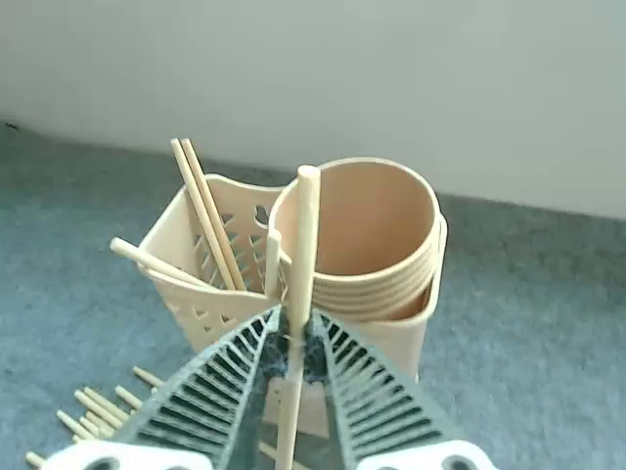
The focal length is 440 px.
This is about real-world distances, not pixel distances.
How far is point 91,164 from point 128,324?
0.269m

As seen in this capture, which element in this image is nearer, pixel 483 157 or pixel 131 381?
pixel 131 381

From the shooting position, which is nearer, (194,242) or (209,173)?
(194,242)

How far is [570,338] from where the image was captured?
347 millimetres

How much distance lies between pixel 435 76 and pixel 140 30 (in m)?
0.298

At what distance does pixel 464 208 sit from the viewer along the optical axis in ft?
1.485

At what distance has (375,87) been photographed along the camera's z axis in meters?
0.411

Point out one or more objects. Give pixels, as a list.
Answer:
- single chopstick [305, 236]

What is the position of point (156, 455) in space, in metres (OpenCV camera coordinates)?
(-0.027, 0.036, 0.072)

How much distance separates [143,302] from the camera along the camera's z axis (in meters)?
0.403

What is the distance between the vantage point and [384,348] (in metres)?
0.203

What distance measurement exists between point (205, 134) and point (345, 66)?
0.200 meters

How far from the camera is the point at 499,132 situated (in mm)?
405

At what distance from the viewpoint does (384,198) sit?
0.224 meters

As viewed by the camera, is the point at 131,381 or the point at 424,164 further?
the point at 424,164

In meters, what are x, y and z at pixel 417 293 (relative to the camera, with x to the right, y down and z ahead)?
(0.040, 0.025, 0.190)

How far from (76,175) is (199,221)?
366mm

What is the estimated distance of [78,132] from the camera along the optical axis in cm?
59.0
